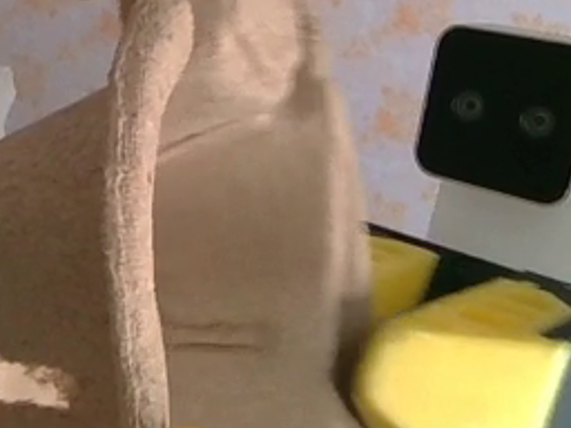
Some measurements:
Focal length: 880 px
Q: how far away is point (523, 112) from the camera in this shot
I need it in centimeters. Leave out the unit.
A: 23.6
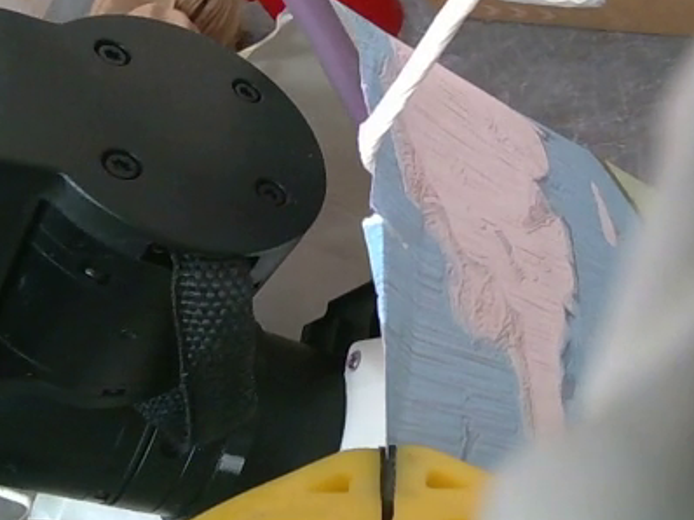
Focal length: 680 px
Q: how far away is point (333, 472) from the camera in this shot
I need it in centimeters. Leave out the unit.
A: 8.4
